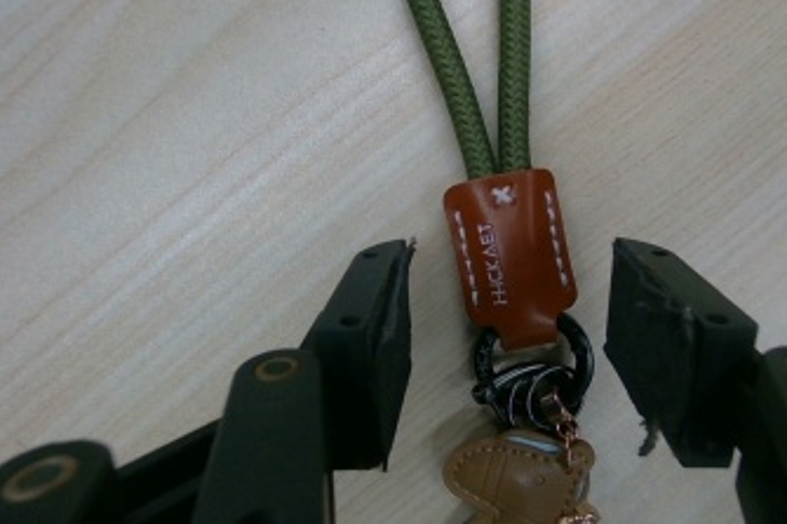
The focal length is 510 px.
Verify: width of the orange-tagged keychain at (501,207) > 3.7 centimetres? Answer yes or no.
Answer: No
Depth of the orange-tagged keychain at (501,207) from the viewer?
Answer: 4.4 inches
